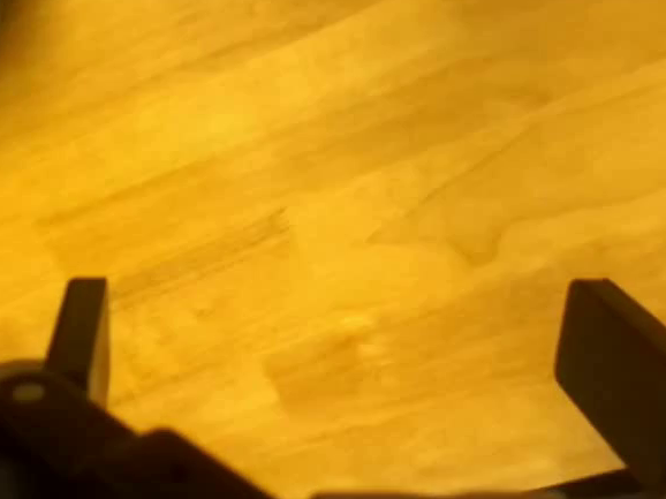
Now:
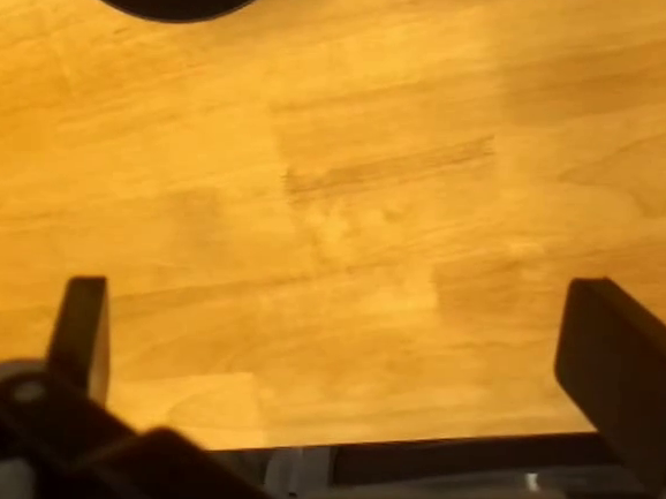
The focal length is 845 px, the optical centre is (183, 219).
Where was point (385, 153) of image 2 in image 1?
[175, 248]
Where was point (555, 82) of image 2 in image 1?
[333, 138]
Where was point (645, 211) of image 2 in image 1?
[470, 259]
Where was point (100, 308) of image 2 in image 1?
on the gripper
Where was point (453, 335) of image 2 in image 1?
[306, 428]
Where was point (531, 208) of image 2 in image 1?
[348, 278]
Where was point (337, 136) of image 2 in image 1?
[117, 239]
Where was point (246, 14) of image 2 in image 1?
out of view
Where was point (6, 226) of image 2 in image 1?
out of view
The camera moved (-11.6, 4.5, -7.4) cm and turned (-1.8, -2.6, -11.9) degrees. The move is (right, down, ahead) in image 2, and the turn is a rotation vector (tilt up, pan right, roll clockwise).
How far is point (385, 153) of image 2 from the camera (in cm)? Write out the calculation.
Same point in image 1: (175, 248)
Lens distortion: small
Corrected for the turn = (175, 248) rotated by (1.8, 2.6, 11.9) degrees = (210, 223)
Disparity in x = 210 - 385 = -175 px
Pixels from centre = 210 - 183 = 27 px
Depth = (focal length * move right - pixels from centre * move ahead) / disparity = (845 * (-11.6) - 27 * (-7.4)) / (-175) = (-9802 - (-199.8)) / (-175) = -9602.2 / (-175) = 54.9 cm
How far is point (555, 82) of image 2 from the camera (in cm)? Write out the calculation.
Same point in image 1: (333, 138)
Lens distortion: small
Corrected for the turn = (333, 138) rotated by (1.8, 2.6, 11.9) degrees = (390, 148)
Disparity in x = 390 - 555 = -165 px
Pixels from centre = 390 - 183 = 207 px
Depth = (focal length * move right - pixels from centre * move ahead) / disparity = (845 * (-11.6) - 207 * (-7.4)) / (-165) = (-9802 - (-1531.8)) / (-165) = -8270.2 / (-165) = 50.1 cm
